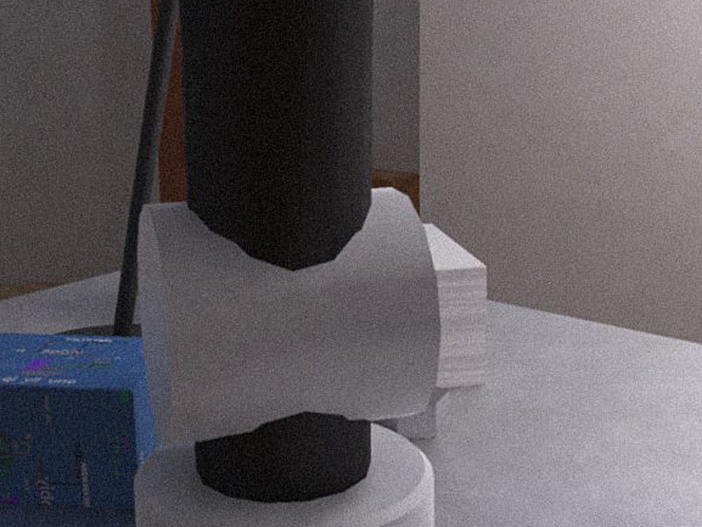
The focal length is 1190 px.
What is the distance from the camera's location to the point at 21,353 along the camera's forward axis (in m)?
0.628

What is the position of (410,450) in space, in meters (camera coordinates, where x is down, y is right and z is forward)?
(0.090, 0.028, 0.571)

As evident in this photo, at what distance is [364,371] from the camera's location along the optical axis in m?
0.502

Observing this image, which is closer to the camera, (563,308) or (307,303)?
(307,303)

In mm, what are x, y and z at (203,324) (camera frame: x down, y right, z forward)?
(24, -59, 477)

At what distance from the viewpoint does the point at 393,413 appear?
52.8 centimetres

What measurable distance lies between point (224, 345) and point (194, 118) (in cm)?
9.5

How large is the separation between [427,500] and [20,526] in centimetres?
19.9

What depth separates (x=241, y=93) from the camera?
470mm

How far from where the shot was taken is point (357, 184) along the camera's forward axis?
0.499m

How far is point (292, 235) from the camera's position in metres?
0.486

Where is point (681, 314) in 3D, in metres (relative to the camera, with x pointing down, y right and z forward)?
(0.051, 0.331, 1.200)

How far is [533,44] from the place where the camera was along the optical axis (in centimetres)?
124.9

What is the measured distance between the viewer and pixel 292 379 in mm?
493

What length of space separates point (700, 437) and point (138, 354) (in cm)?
31.6

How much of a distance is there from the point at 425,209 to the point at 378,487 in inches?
34.35

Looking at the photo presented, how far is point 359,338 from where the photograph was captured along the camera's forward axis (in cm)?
49.5

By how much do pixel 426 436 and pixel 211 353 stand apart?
22.9cm

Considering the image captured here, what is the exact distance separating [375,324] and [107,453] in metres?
0.170
